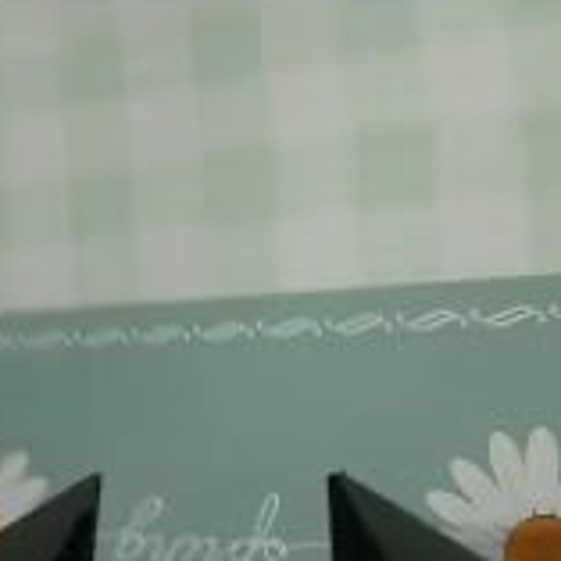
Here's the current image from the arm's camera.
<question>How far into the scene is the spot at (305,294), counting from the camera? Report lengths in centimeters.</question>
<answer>Depth: 44.0 centimeters.</answer>
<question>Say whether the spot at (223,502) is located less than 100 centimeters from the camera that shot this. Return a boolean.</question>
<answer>True</answer>
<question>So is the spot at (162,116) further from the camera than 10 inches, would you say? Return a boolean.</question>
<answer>True</answer>
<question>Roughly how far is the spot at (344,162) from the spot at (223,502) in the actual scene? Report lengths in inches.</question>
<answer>~7.6 inches</answer>
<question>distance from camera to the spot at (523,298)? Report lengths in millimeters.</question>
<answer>That's 411 millimeters.</answer>
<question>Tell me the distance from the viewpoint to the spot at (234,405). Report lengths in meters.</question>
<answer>Approximately 0.441 meters.</answer>
